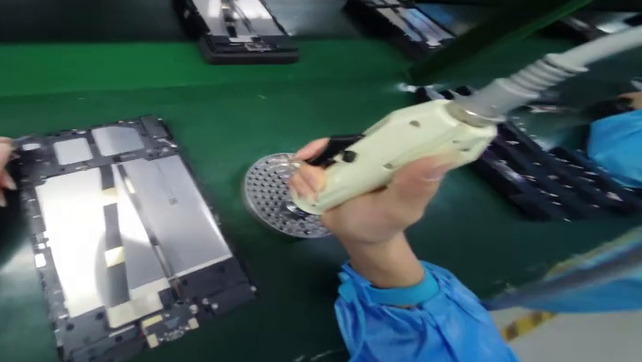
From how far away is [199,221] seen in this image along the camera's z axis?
0.252 m

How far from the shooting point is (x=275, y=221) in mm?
314

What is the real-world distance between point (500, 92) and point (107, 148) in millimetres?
271

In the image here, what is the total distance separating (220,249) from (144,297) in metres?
0.075

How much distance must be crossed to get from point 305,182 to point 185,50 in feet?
1.080

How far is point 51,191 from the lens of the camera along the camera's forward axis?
18.7 cm

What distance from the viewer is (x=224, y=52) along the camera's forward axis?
0.368 m

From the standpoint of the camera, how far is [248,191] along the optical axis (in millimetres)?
308

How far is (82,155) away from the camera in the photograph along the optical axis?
0.209 m

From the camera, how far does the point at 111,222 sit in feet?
0.694

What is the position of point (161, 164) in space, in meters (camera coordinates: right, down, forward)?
(-0.146, -0.015, 0.249)

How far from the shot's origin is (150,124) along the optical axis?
0.254 metres

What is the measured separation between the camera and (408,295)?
0.276 m

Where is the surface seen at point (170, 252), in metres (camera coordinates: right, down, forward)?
(-0.119, 0.082, 0.229)

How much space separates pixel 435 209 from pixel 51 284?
41.0 cm

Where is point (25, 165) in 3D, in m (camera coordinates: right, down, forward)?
(-0.246, -0.008, 0.177)
